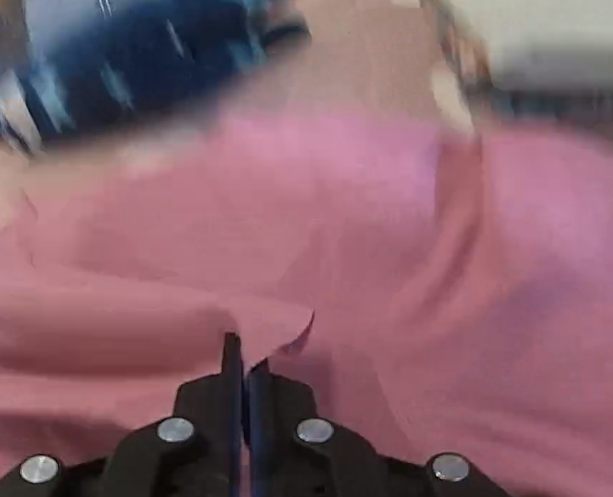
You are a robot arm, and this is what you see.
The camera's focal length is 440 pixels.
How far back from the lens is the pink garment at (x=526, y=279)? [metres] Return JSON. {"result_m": 0.131}
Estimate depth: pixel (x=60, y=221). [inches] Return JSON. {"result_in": 10.6}
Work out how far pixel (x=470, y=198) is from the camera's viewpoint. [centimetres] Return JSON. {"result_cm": 16.8}
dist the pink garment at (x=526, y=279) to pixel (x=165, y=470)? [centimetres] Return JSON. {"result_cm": 11.9}
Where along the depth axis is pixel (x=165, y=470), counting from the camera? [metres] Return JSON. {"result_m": 0.072}
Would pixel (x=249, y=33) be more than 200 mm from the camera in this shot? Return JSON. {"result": true}
